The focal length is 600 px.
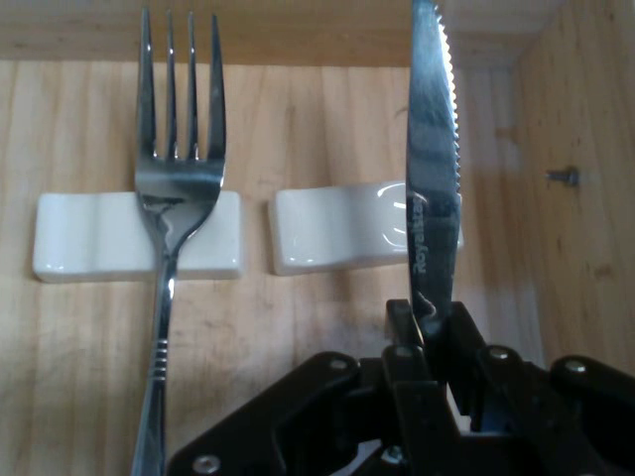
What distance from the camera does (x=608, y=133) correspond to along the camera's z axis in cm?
19.8

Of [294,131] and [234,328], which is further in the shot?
[294,131]

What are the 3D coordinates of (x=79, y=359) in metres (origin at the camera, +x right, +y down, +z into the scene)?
(-0.089, 0.046, 0.225)

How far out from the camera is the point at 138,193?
223mm

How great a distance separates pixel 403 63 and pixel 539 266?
106 millimetres

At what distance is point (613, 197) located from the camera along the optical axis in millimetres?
197

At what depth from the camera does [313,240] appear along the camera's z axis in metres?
0.231

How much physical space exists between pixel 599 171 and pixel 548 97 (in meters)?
0.049

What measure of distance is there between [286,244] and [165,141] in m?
0.060

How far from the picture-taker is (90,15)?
0.224 metres

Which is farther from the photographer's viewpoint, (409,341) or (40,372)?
(40,372)

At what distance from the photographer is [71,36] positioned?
236 millimetres

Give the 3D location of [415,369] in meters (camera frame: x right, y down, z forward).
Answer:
(0.021, 0.029, 0.133)

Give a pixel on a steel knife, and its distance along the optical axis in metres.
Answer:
(435, 197), 0.167 metres

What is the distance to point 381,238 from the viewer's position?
23.4 centimetres

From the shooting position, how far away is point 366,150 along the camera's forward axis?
0.260m

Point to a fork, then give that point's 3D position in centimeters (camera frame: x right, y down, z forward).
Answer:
[177, 189], at (-5.2, -1.8, 22.2)

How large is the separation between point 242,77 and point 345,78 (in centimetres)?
4.5

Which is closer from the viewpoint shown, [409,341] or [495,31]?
[409,341]
